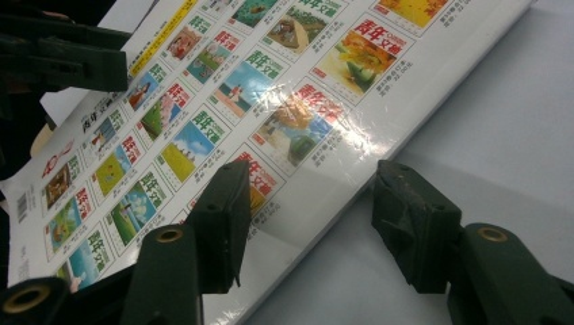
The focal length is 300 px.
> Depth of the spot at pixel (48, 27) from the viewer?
0.196 m
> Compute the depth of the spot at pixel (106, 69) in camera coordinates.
0.162 m
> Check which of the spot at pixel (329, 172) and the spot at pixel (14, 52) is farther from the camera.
the spot at pixel (14, 52)
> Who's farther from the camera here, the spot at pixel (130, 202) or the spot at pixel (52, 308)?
the spot at pixel (130, 202)
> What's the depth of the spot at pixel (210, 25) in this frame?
0.163 m
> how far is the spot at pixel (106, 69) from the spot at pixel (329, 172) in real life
0.144 m
